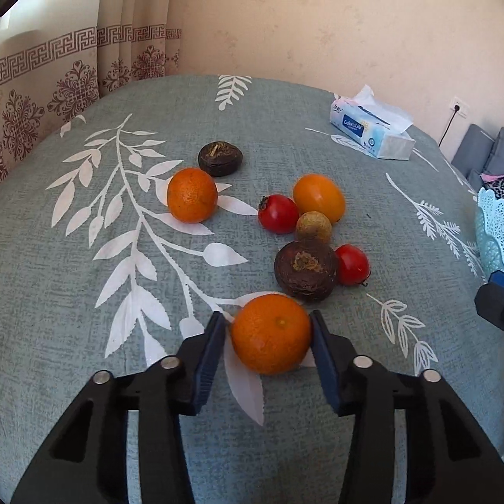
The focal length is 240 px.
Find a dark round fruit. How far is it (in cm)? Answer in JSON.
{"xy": [306, 266], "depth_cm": 13.6}
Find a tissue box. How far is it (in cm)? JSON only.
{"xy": [366, 128], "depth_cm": 28.7}
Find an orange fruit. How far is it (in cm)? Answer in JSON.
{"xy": [271, 331], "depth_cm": 9.9}
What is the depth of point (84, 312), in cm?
10.9
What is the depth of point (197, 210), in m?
0.15
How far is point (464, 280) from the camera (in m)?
0.18
